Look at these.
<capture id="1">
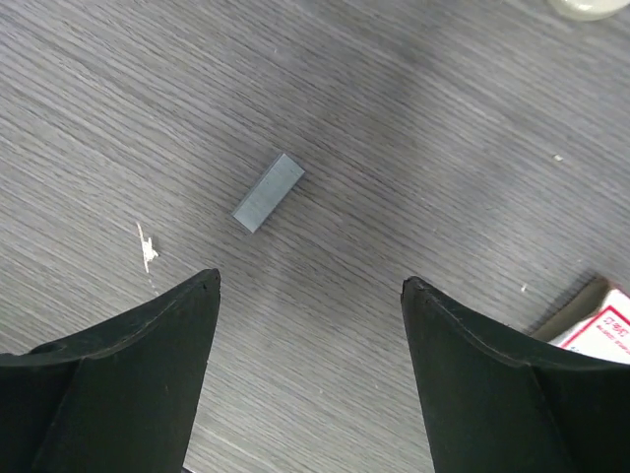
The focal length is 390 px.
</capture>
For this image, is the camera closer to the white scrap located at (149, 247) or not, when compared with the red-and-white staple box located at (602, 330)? nope
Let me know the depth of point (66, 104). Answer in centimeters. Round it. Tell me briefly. About 17 cm from the camera.
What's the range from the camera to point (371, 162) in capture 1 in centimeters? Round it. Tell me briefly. Somewhere near 16 cm.
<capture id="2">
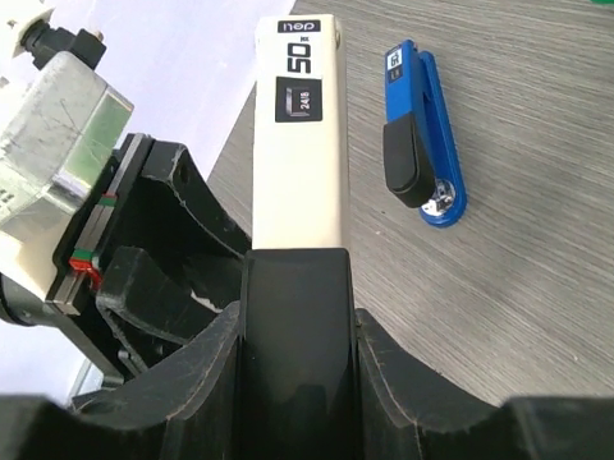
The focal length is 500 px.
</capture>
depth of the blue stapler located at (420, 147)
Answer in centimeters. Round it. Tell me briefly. About 34 cm.
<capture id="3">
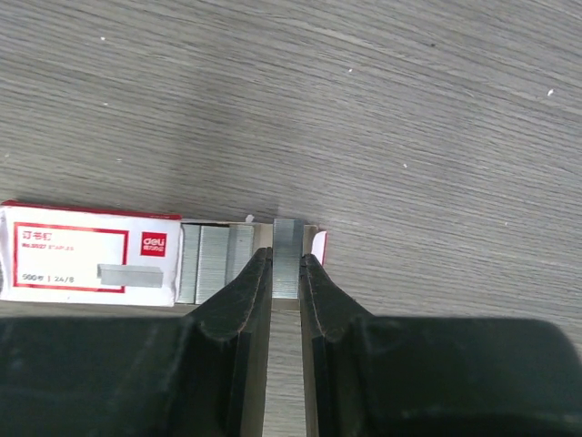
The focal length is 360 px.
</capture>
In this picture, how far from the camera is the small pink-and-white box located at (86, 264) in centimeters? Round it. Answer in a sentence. I'd say 14 cm.
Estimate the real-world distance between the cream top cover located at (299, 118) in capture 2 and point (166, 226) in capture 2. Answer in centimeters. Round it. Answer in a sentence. It's about 10 cm.
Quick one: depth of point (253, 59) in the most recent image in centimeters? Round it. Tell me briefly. Estimated at 16 cm.
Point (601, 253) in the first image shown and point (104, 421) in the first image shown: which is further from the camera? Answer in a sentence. That would be point (601, 253) in the first image shown.
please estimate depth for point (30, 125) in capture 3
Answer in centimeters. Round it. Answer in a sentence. I'd say 14 cm.
